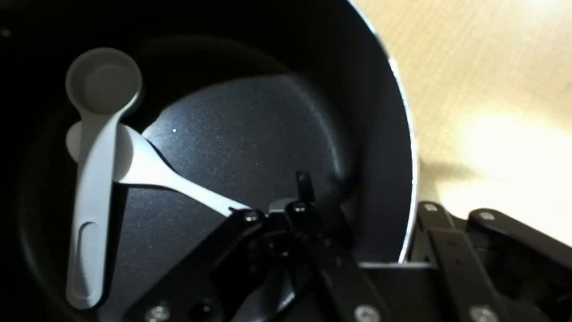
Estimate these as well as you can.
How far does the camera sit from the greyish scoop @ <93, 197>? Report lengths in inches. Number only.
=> 7.2
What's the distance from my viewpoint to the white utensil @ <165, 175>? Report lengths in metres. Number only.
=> 0.194
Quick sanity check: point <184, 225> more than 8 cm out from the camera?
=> yep
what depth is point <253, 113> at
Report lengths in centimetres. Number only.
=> 20.5
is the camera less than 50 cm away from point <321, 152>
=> yep
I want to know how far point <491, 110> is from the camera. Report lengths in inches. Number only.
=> 8.8
